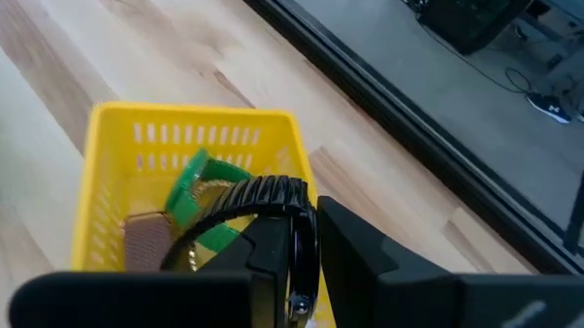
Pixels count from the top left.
What forward distance along the approach axis separates the fingertips from the yellow tray at <109, 163>?
(A) 58 millimeters
(B) 35 millimeters
Answer: A
Should the hand be moved left or right to match up with the yellow tray at <109, 163>?
(A) right
(B) left
Answer: B
